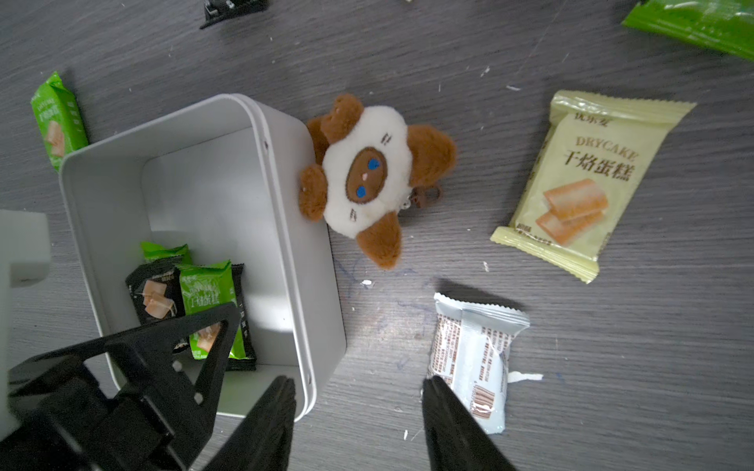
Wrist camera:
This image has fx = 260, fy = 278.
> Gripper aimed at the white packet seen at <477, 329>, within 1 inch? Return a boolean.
false
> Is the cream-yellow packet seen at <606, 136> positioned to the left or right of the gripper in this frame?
right
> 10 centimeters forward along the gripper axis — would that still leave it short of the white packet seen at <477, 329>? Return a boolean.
false
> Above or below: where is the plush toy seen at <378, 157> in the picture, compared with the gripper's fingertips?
above
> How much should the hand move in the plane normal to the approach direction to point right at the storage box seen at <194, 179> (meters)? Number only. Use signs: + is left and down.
[0.149, -0.028]
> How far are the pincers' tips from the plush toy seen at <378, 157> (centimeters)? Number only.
10.3
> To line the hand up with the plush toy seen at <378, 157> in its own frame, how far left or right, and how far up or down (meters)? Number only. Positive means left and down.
[-0.005, -0.059]
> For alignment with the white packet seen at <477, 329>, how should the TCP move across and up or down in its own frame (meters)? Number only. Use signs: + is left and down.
[-0.066, 0.031]
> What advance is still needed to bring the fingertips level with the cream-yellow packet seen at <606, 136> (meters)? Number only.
0.075
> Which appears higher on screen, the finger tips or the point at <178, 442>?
the finger tips
